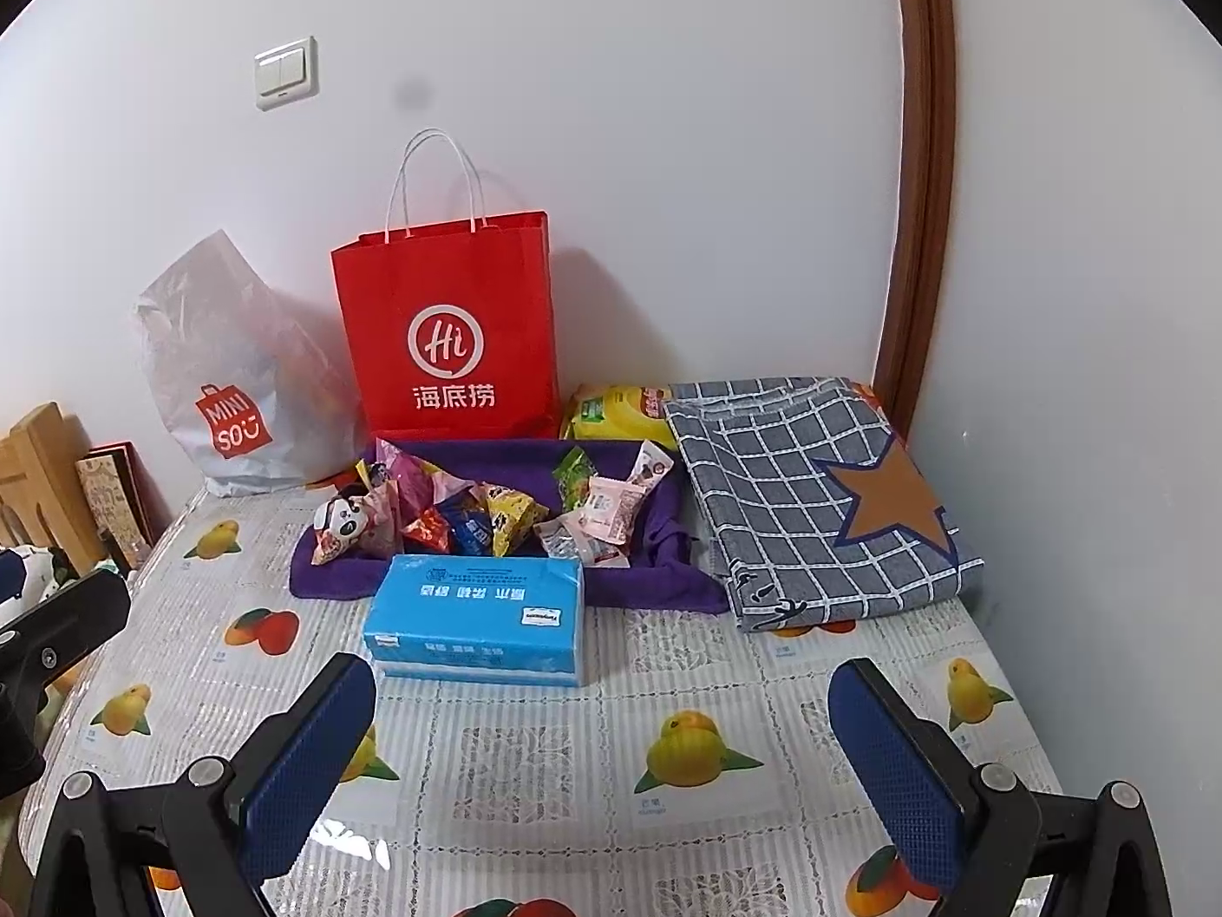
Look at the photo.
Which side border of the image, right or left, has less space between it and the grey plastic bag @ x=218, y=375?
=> left
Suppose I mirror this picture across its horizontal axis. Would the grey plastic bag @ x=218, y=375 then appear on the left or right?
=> left
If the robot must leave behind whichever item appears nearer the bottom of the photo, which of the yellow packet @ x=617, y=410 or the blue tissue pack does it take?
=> the yellow packet
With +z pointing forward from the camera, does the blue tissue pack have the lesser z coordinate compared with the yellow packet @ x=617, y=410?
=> yes
